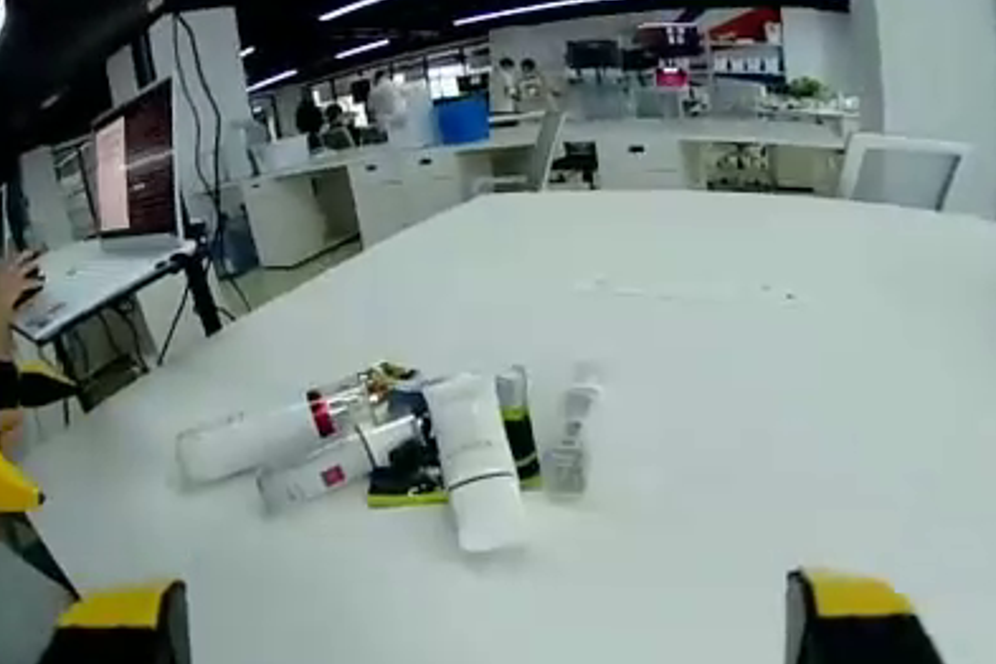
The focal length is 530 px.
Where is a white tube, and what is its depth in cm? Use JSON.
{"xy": [475, 452], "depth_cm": 32.6}
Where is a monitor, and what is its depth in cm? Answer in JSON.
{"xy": [138, 178], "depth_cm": 64.4}
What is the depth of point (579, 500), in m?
0.32
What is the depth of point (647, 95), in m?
3.94
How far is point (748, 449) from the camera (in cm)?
32.6
